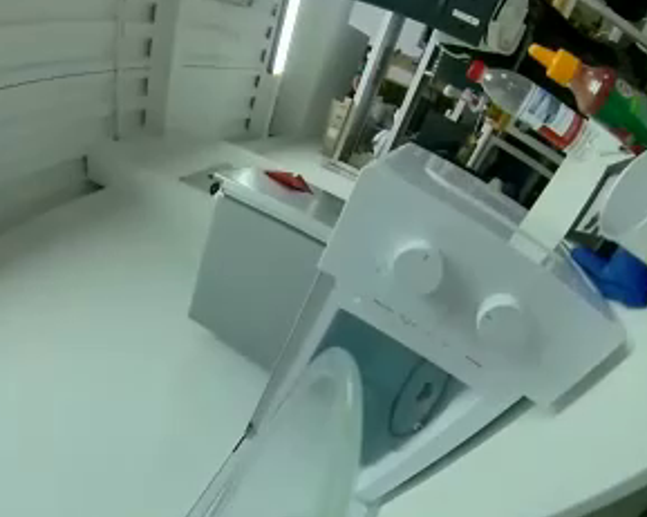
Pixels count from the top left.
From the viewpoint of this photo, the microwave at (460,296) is 10.7 inches away.
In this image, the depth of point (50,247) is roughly 57.8 inches.
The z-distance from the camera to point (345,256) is 11.8 inches.
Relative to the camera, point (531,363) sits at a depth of 10.4 inches.
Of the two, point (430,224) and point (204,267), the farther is point (204,267).
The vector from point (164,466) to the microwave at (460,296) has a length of 38.7 inches.
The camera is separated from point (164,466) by 31.9 inches.
